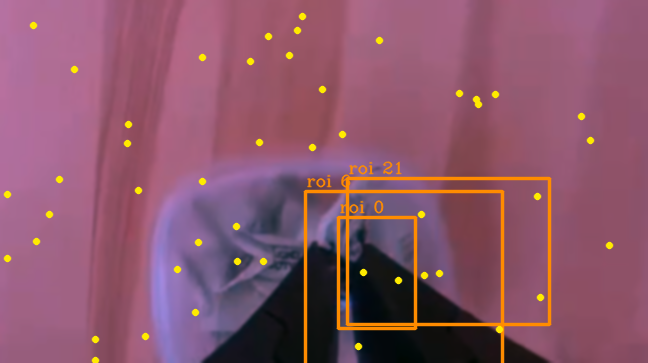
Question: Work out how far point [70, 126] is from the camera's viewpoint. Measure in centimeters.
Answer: ~19.0 centimetres

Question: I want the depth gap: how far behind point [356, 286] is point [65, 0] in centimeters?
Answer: ~9.0 centimetres

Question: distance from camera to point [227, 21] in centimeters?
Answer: ~18.5 centimetres

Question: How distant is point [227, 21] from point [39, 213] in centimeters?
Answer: ~10.3 centimetres

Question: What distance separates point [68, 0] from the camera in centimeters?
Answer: ~18.2 centimetres

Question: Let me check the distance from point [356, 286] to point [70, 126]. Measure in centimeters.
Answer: ~14.5 centimetres

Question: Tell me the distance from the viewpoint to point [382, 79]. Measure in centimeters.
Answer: ~19.0 centimetres

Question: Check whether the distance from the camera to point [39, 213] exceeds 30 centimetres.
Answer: No

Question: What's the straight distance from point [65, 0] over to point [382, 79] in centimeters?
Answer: ~11.8 centimetres

